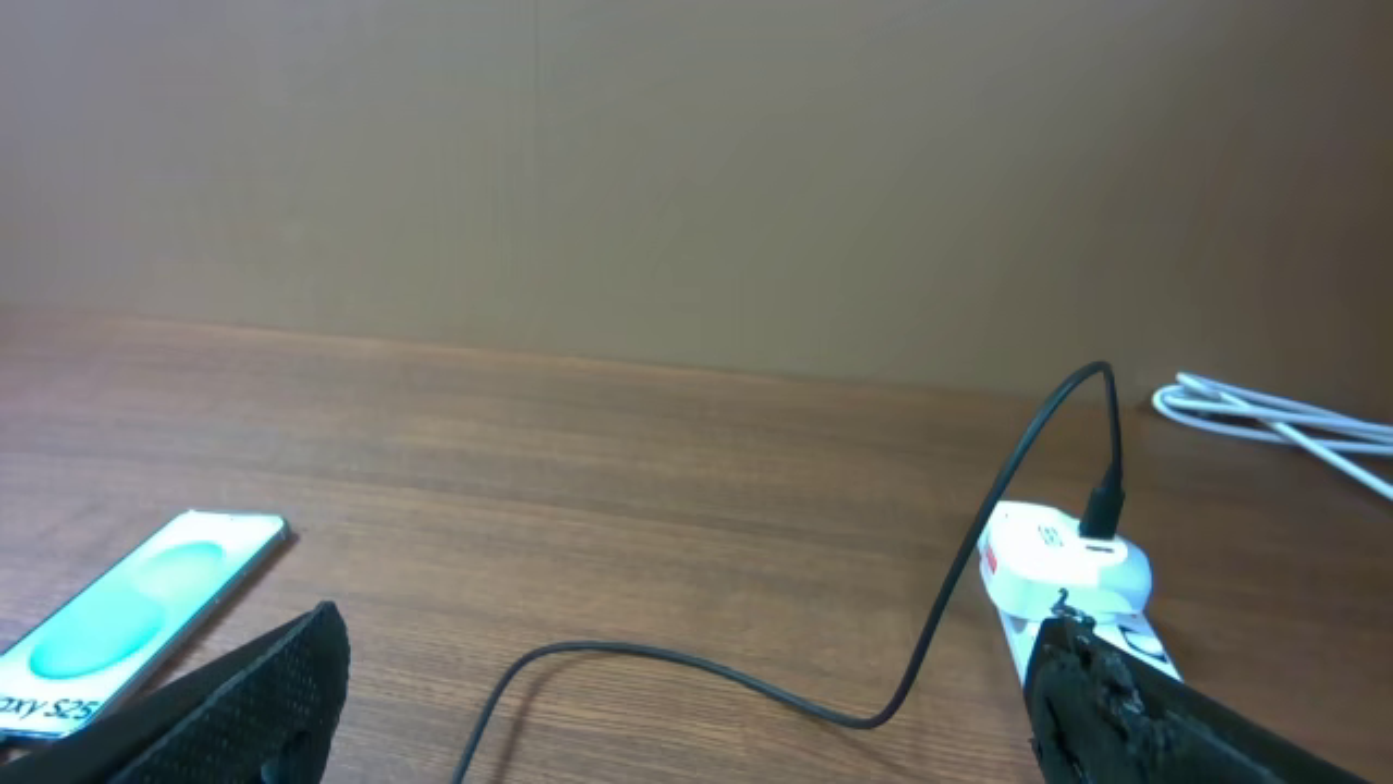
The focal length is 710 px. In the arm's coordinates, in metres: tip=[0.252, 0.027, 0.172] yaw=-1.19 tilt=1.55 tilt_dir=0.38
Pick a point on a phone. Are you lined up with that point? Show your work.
Phone: at (79, 663)
Spot straight below the gripper: below the picture
Error right in the picture ≈ -0.262 m
Error up in the picture ≈ 0.153 m
Picture right, in the arm's axes = (cos(yaw), sin(yaw)) = (cos(-1.19), sin(-1.19)) = (0.372, -0.928)
Picture up, in the arm's axes = (-sin(yaw), cos(yaw)) = (0.928, 0.372)
Move = error right × picture right + error up × picture up = -0.262 × (0.372, -0.928) + 0.153 × (0.928, 0.372) = (0.045, 0.300) m
Target = tip + move = (0.252, 0.027) + (0.045, 0.300) = (0.297, 0.327) m
Length of the move = √(0.045² + 0.300²) = 0.303 m
Lined up (within 0.02 m)? 0.303 ≥ 0.02, so no
